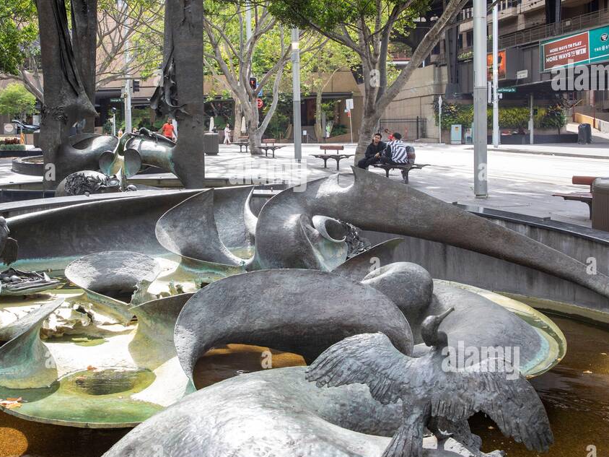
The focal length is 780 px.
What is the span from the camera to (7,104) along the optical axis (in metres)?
55.2

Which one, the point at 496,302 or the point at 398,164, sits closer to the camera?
the point at 496,302

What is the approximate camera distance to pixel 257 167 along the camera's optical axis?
22.3 metres

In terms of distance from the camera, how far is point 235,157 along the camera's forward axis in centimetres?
3124

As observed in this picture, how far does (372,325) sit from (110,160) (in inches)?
255

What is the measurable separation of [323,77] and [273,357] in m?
49.2

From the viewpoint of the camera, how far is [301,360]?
15.8 ft

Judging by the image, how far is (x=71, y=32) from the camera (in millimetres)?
11883

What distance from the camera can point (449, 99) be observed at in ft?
166

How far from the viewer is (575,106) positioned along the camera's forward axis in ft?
189

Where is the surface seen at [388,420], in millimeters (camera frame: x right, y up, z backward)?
(319, -732, -3004)

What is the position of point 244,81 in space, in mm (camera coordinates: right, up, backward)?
(-2386, 5823, -30471)

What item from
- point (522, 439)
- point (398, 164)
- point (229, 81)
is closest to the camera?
point (522, 439)

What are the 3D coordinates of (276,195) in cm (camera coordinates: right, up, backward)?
(-18, 22, -511)

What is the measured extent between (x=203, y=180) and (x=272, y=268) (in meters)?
4.22

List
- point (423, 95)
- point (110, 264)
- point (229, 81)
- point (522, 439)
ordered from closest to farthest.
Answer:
point (522, 439) < point (110, 264) < point (229, 81) < point (423, 95)

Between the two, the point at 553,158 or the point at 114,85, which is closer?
the point at 553,158

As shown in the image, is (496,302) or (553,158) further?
(553,158)

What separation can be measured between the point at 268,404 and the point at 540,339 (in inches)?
95.0

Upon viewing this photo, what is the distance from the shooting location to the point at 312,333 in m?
3.78

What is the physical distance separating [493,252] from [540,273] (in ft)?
3.46

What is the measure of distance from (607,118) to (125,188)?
5246 centimetres

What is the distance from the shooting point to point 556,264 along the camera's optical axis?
17.9 feet
